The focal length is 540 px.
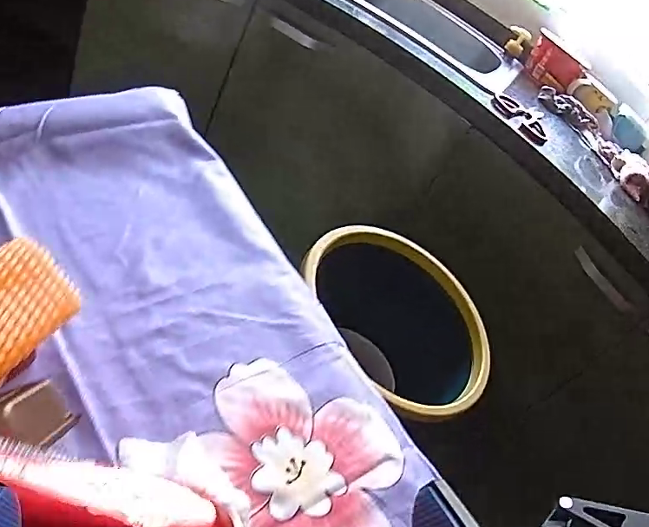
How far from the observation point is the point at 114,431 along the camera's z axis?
281 millimetres

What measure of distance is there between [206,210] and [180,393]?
0.175 metres

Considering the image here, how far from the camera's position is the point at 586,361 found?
83.9cm

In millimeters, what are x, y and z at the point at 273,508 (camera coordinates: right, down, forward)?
(-27, 147, 297)

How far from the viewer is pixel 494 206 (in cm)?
81.0

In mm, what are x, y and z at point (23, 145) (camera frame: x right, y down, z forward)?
(-238, -106, 381)

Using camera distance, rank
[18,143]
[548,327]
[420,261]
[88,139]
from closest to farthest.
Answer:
1. [18,143]
2. [88,139]
3. [420,261]
4. [548,327]

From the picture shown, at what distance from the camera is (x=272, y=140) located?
95.4cm

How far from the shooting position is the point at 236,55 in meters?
0.897

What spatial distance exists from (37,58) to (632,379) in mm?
1449

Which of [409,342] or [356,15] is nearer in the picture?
[409,342]

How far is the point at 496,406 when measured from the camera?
0.979m

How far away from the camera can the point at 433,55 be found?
2.571 feet

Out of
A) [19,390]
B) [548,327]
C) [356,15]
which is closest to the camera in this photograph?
[19,390]

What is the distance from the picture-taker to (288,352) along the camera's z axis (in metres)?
0.381

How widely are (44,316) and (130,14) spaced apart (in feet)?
3.039

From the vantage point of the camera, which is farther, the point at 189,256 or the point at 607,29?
the point at 607,29

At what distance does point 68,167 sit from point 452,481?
1071 mm

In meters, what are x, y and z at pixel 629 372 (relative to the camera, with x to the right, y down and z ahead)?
(0.534, 0.159, 0.800)

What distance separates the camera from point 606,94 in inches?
40.08

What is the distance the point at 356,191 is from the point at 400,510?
0.654 metres

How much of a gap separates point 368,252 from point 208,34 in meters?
0.557

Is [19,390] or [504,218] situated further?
[504,218]
